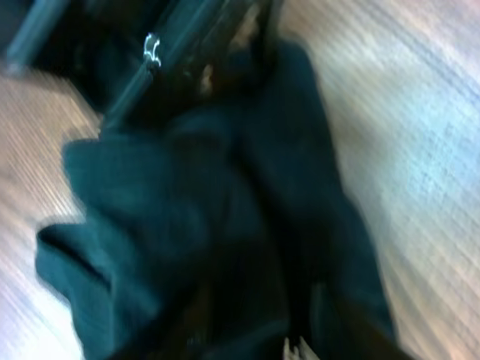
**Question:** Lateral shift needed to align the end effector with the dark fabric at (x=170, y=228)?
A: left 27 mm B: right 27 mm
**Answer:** A: left 27 mm

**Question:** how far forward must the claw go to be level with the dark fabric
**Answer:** 10 mm.

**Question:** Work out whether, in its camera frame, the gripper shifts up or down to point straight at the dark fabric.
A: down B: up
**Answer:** B: up

